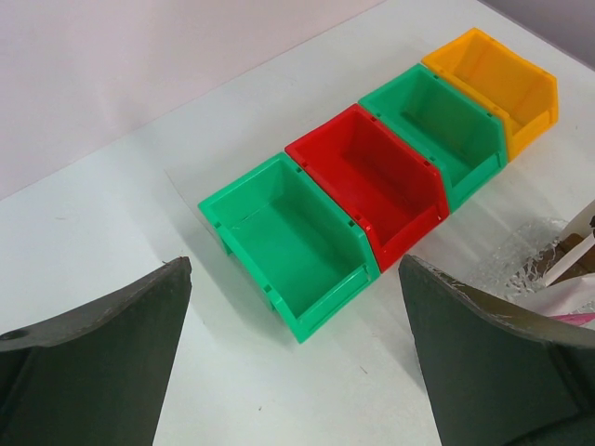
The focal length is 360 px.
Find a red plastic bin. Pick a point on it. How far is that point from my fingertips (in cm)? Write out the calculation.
Where the fingertips would meet: pixel (296, 269), depth ≈ 14.9 cm
Red plastic bin: pixel (383, 183), depth ≈ 50.8 cm
Forward = object depth - fingertip depth = 50.8 - 14.9 = 35.9 cm
Right of the fingertips ≈ 11.8 cm
Down from the fingertips ≈ -7.7 cm
Straight-line distance = √(forward² + right² + down²) = √(35.9² + 11.8² + (-7.7)²) = 38.6 cm
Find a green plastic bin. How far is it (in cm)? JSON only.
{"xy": [307, 255], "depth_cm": 45.9}
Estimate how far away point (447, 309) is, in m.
0.102
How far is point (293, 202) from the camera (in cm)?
47.9
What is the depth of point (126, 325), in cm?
9.6
